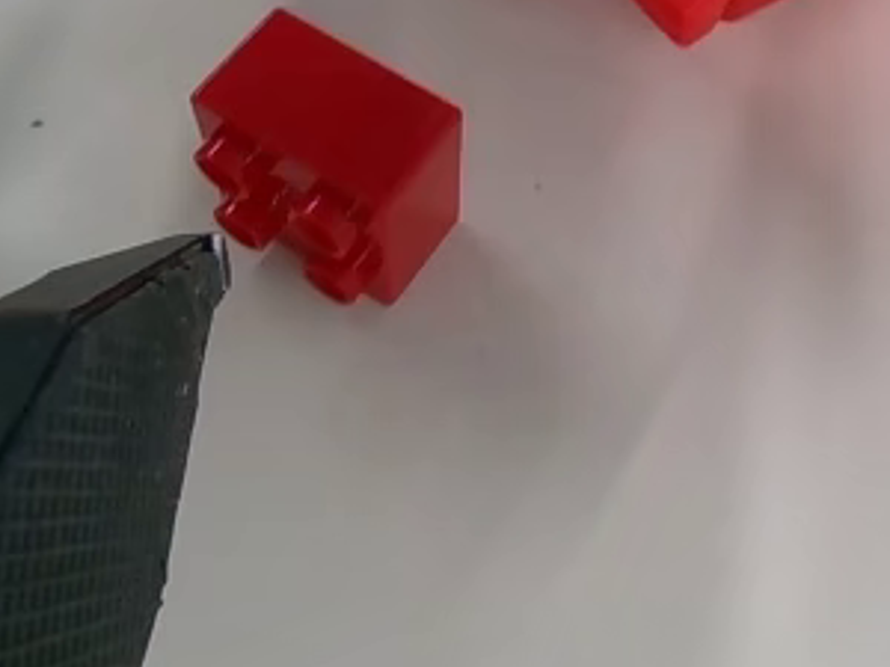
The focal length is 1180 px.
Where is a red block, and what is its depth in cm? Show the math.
Location: (333, 158)
Endpoints: (204, 86), (444, 233)
Apparent size = sqrt((444 - 204)^2 + (233 - 86)^2) = 281 px
True size: about 3.9 cm
Distance from the camera = focal length * true size / apparent size = 1180 * 3.9 / 281 = 16.4 cm
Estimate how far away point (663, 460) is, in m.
0.16
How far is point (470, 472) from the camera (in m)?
0.16
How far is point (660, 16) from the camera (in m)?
0.17
